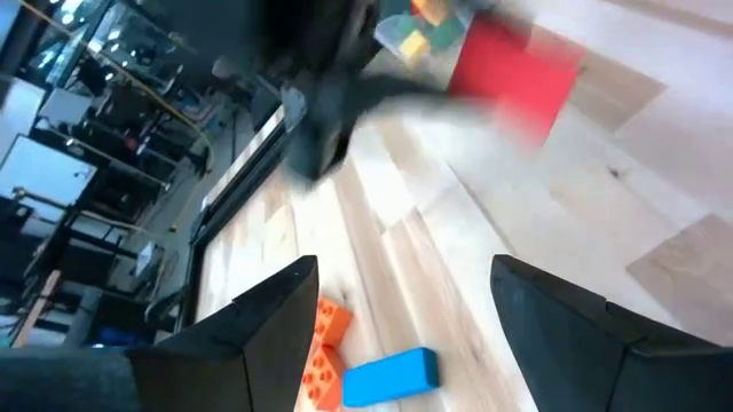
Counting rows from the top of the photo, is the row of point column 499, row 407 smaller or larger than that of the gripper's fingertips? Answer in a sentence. The row number is larger for point column 499, row 407.
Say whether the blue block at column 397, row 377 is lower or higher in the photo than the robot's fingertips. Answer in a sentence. In the photo, the blue block at column 397, row 377 appears lower than the robot's fingertips.
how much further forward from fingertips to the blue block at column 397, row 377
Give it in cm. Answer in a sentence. For the fingertips to be even with the blue block at column 397, row 377, the arm must advance 9.4 centimetres.
